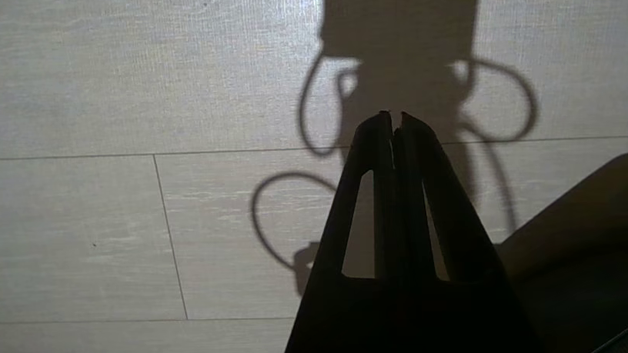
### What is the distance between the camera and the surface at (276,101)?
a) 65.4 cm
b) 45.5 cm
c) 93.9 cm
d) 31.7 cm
b

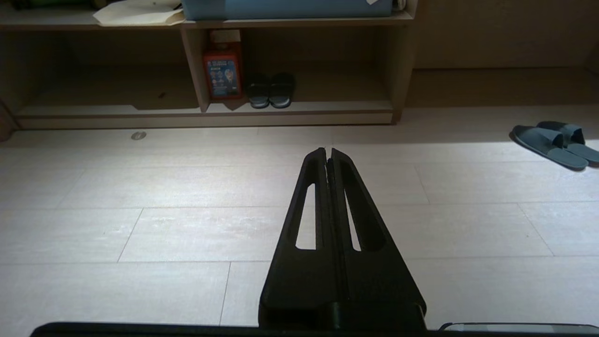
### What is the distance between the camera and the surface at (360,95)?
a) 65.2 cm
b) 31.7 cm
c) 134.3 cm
c

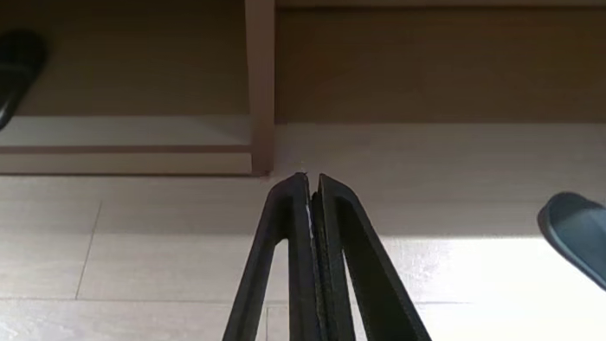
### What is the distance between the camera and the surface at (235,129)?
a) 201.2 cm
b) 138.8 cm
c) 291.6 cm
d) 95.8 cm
d

